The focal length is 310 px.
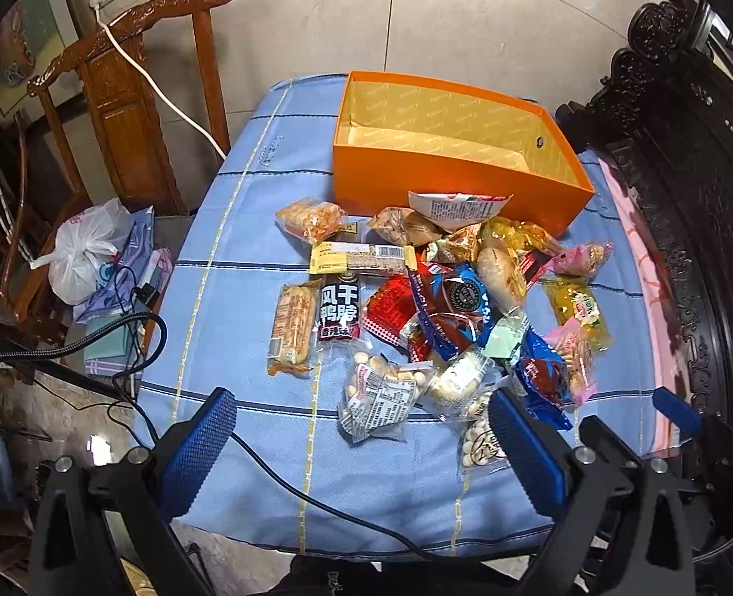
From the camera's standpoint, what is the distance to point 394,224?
33.3 centimetres

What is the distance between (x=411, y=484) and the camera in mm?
245

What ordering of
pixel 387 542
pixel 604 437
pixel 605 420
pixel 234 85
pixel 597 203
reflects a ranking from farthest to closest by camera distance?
pixel 234 85 > pixel 597 203 > pixel 605 420 > pixel 387 542 > pixel 604 437

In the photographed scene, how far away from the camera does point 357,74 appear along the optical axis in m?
0.36

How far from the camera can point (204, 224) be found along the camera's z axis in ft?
1.19

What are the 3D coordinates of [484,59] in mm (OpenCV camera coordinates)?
(235, -476, 441)

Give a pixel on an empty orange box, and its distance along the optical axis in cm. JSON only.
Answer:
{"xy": [445, 171], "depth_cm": 29.4}

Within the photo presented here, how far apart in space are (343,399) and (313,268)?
13.1 cm

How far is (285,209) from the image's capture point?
0.34m

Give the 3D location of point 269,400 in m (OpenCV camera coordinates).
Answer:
(-0.094, 0.099, 0.276)

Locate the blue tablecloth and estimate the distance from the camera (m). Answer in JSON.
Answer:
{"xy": [230, 296], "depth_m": 0.321}

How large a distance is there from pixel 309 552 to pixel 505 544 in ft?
0.65

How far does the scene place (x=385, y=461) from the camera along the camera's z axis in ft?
0.84

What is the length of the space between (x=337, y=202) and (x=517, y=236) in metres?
0.21

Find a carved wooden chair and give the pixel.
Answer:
(131, 106)

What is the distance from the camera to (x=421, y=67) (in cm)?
48.8

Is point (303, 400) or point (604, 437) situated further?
point (303, 400)

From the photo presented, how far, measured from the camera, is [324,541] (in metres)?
0.22

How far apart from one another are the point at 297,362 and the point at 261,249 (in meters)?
0.15

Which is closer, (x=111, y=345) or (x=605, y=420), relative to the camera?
(x=605, y=420)

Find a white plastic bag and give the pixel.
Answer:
(86,256)
